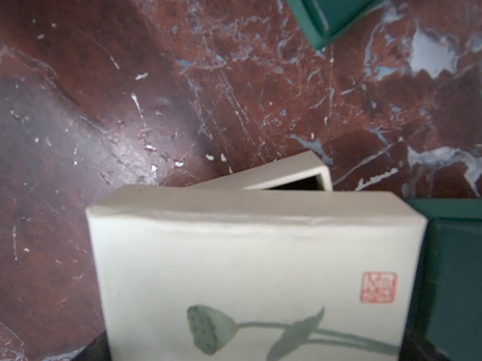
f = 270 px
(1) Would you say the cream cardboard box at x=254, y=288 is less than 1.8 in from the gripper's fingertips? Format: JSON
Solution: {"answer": true}
